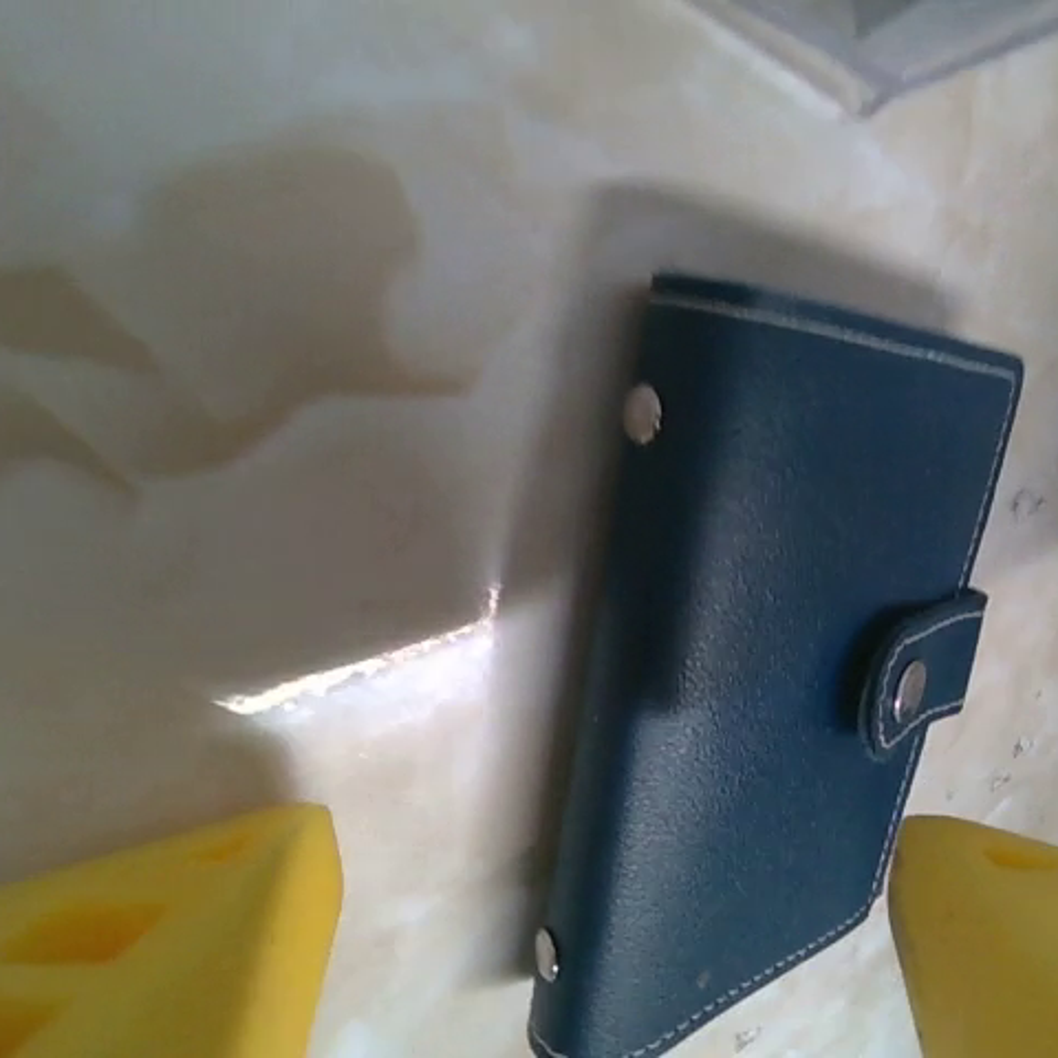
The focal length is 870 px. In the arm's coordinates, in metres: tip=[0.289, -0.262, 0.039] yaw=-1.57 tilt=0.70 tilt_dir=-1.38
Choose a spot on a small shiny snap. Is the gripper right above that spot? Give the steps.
Small shiny snap: pixel (640, 406)
Spot straight below the gripper: (492, 751)
Gap right in the image ≈ 0.017 m
Gap up in the image ≈ 0.044 m
Image right, in the arm's axes = (cos(yaw), sin(yaw)) = (cos(-1.57), sin(-1.57)) = (0.001, -1.000)
Image up, in the arm's axes = (-sin(yaw), cos(yaw)) = (1.000, 0.001)
Move = gap right · image right + gap up · image up = 0.017 · (0.001, -1.000) + 0.044 · (1.000, 0.001) = (0.044, -0.017) m
Goal = tip + move = (0.289, -0.262) + (0.044, -0.017) = (0.333, -0.279) m
Distance to move = √(0.044² + (-0.017)²) = 0.047 m
Lined up (within 0.02 m)? 0.047 ≥ 0.02, so no
